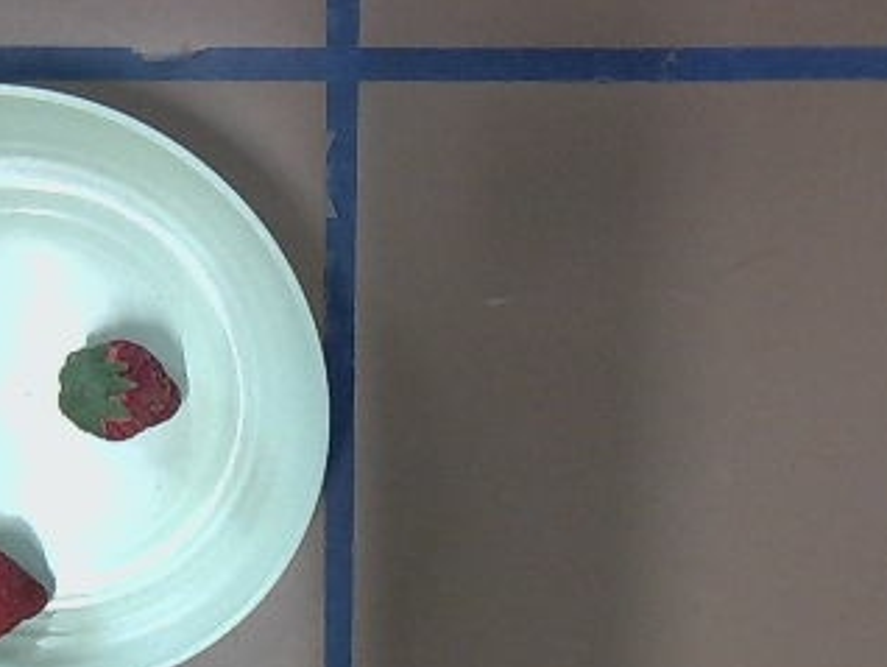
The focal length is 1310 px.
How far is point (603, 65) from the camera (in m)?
0.40
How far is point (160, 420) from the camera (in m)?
0.42
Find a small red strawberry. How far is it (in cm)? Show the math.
Position in the image: (115, 392)
Opposite edges: (64, 414), (161, 365)
Span in the image = √((161 - 64)² + (414 - 365)²) = 109 px
Physical span ≈ 3.3 cm
Distance from the camera = focal length × physical span / span in the image = 1310 × 3.3 / 109 = 39.7 cm
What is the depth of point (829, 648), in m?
0.47
